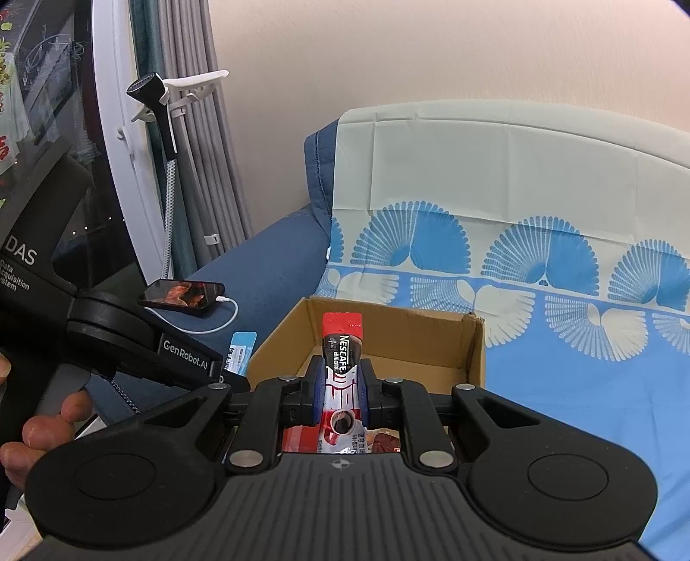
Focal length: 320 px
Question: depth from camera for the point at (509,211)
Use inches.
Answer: 23.5 inches.

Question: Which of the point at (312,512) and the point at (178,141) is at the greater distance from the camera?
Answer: The point at (178,141).

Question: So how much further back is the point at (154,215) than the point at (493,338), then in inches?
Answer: 18.9 inches.

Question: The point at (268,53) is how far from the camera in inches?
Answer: 32.1 inches.

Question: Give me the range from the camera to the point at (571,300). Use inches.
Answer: 21.5 inches.

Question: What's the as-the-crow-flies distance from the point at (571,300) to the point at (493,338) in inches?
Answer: 8.0 inches.

